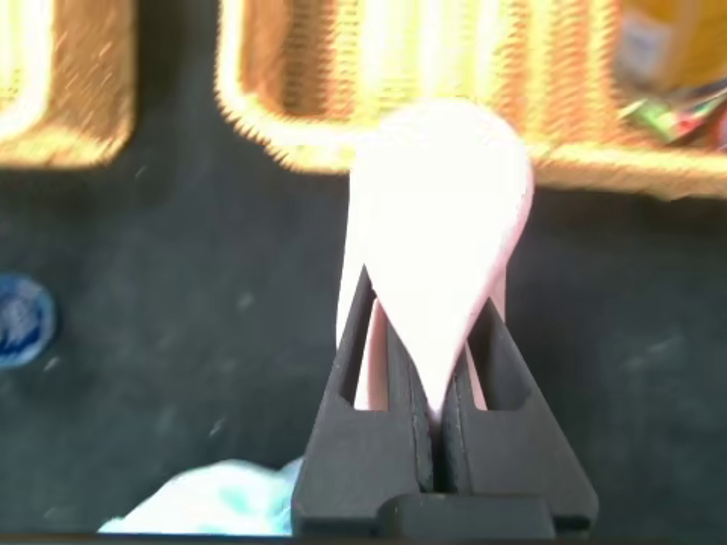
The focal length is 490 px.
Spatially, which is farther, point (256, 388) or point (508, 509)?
point (256, 388)

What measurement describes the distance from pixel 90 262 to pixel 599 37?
299mm

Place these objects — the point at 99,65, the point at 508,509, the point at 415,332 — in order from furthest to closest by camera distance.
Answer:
the point at 99,65
the point at 415,332
the point at 508,509

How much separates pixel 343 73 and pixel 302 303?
0.12 metres

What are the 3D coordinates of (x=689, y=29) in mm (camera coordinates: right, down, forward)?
(121, -90, 178)

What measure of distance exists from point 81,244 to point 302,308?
13.0cm

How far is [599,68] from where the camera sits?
25.0cm

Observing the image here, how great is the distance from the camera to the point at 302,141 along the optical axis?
0.653ft

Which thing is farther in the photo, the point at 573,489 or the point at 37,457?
the point at 37,457

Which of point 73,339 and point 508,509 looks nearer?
point 508,509

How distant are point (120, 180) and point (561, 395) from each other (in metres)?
0.27

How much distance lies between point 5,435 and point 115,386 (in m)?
0.07

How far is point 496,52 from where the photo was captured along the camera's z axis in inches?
9.97

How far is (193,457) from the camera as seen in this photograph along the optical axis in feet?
0.91

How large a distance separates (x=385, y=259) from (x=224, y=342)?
20.7cm

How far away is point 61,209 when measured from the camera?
27.8cm

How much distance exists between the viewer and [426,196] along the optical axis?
87mm

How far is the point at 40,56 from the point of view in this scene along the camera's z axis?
0.21m

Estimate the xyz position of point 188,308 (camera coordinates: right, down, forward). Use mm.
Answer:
(-97, 20, 275)

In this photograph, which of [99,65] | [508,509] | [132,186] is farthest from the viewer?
[132,186]

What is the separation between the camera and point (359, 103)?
0.26m

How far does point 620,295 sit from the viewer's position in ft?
0.84

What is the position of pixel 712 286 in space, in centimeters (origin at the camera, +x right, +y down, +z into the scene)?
(18.4, 0.8, 25.2)
